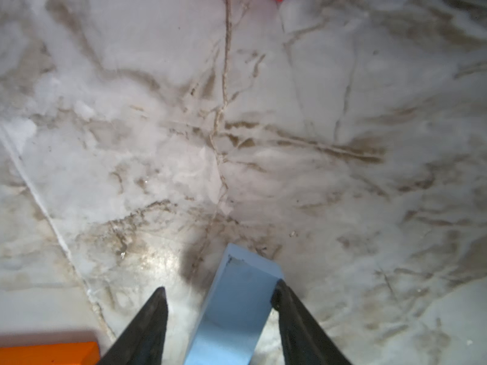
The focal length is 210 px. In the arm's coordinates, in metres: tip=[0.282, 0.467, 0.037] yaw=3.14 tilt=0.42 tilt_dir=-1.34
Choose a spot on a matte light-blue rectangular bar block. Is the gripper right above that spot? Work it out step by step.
Matte light-blue rectangular bar block: pixel (236, 309)
Spot straight below the gripper: (224, 298)
Error right in the image ≈ 0.005 m
Error up in the image ≈ -0.003 m
Image right, in the arm's axes = (cos(yaw), sin(yaw)) = (cos(3.14), sin(3.14)) = (-1.000, 0.002)
Image up, in the arm's axes = (-sin(yaw), cos(yaw)) = (-0.002, -1.000)
Move = error right * image right + error up * image up = 0.005 * (-1.000, 0.002) + (-0.003) * (-0.002, -1.000) = (-0.005, 0.003) m
Goal = tip + move = (0.282, 0.467) + (-0.005, 0.003) = (0.277, 0.470) m
Distance to move = sqrt((-0.005)^2 + 0.003^2) = 0.006 m
Lined up (within 0.02 m)? 0.006 < 0.02, so yes
